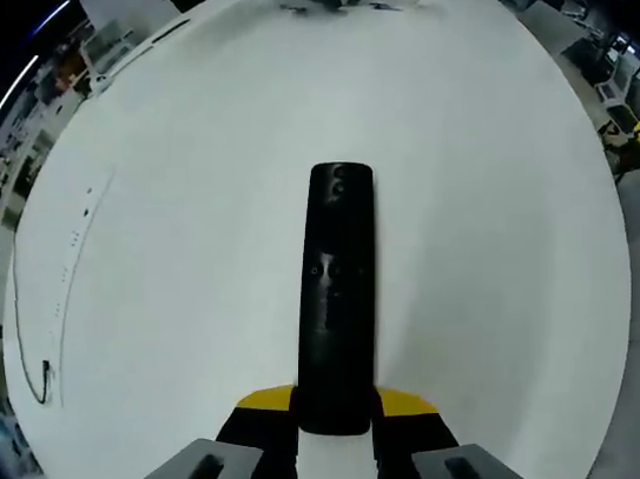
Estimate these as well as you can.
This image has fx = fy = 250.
Are the camera and the spot at pixel (534, 261) separated by more than 6 cm?
Answer:
yes
How far is the spot at pixel (157, 135) away from the spot at pixel (534, 261), in cm? Digits only.
Answer:
35.3
From this vantage point, how far off is the spot at pixel (157, 135), in cm? Digits only.
Answer:
20.7
Which of these two is further from the camera: the spot at pixel (310, 128), the spot at pixel (242, 277)?
Answer:
spot at pixel (310, 128)
Distance of the spot at pixel (312, 146) from the lens, in cm? Digits only.
Answer:
17.0
need distance the spot at pixel (310, 128) to the spot at pixel (150, 361)
Report lengths in cm. Digits only.
Answer:
20.8
Under 6 cm from the camera, the spot at pixel (150, 361)?
Answer:
no
What's the z-distance of the spot at pixel (356, 447) from the camera, in cm? Digits only.
Answer:
10.2
